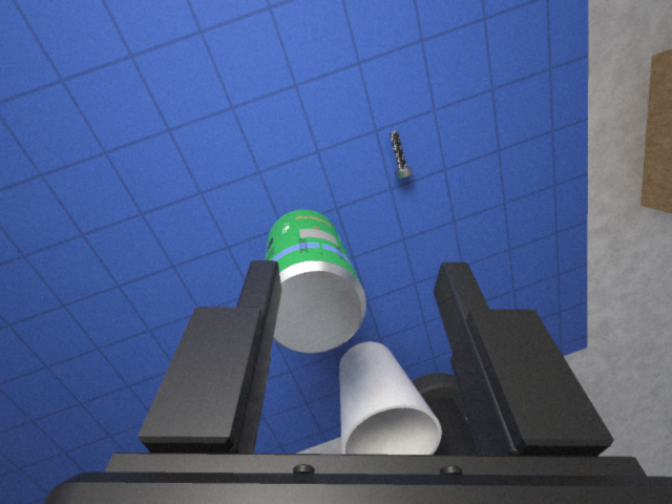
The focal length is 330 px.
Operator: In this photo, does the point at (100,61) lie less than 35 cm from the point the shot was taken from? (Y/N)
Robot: Y
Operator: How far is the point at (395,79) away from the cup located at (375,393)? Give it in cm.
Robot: 26.5 cm
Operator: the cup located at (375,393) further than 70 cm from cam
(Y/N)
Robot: N
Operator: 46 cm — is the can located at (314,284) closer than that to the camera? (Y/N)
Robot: Y
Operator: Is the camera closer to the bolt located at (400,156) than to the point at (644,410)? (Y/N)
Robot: Y
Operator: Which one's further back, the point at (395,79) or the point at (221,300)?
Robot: the point at (221,300)
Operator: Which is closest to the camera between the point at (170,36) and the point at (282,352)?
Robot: the point at (170,36)
